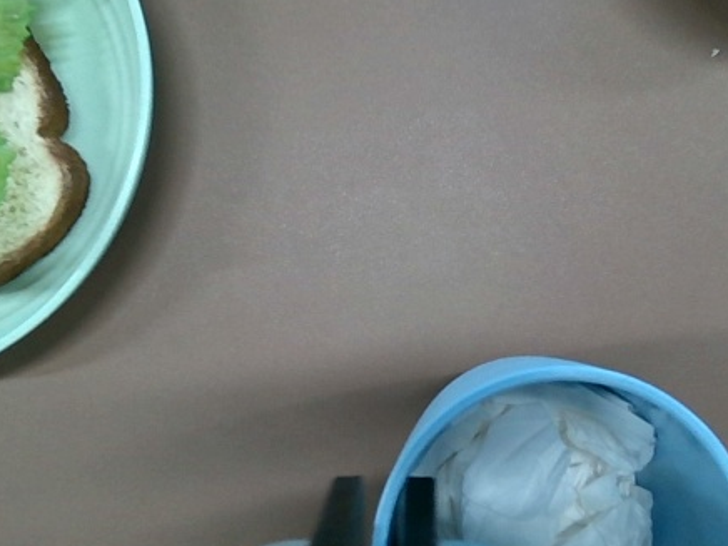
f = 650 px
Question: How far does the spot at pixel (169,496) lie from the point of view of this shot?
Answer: approximately 9.4 inches

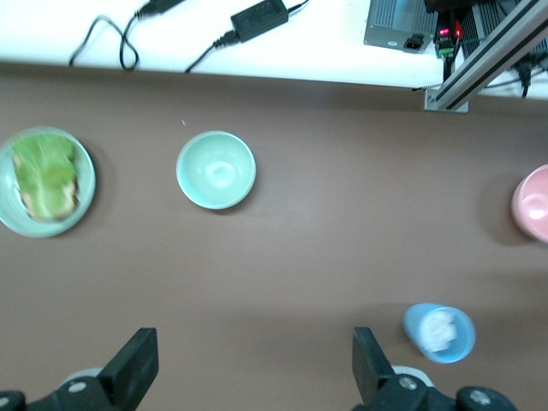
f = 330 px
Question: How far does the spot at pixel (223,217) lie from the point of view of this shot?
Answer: approximately 24.2 inches

